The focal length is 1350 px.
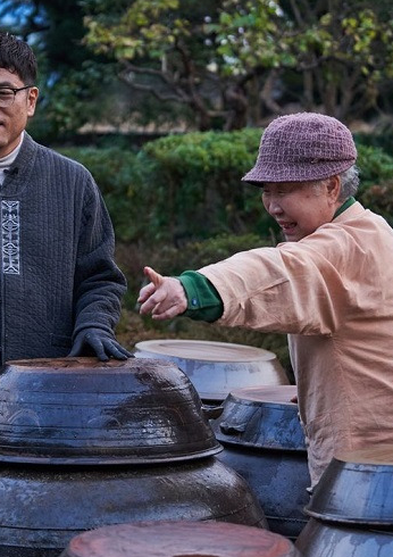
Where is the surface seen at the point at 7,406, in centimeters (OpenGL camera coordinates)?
(-51, -35, -367)

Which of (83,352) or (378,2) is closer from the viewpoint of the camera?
(83,352)

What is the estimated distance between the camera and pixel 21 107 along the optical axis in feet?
14.2

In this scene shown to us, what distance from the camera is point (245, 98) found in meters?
16.2

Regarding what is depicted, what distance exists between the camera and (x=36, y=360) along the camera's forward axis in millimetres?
3884

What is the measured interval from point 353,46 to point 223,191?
9.63 feet

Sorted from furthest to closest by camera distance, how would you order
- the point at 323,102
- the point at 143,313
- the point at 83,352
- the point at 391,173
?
the point at 323,102
the point at 391,173
the point at 83,352
the point at 143,313

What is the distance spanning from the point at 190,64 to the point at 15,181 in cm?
1152

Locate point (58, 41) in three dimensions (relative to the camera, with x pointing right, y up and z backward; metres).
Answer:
(-2.17, 3.73, -21.21)

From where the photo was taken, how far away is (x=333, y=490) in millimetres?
3379

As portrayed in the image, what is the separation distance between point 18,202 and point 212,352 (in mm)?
2125

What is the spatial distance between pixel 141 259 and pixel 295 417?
6943 millimetres

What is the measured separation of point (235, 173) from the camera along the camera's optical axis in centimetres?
1289

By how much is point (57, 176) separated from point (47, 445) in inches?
44.7

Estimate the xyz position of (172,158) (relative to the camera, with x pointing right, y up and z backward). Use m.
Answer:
(-0.23, 1.14, -12.87)

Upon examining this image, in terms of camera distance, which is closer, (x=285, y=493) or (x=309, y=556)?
(x=309, y=556)

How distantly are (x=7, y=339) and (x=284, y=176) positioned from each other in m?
1.11

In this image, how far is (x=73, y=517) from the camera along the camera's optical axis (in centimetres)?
351

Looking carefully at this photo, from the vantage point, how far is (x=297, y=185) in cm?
379

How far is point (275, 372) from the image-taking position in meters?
6.00

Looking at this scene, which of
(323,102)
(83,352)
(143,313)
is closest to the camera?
(143,313)

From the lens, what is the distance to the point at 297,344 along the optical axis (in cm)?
394

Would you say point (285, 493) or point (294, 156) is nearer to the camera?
point (294, 156)
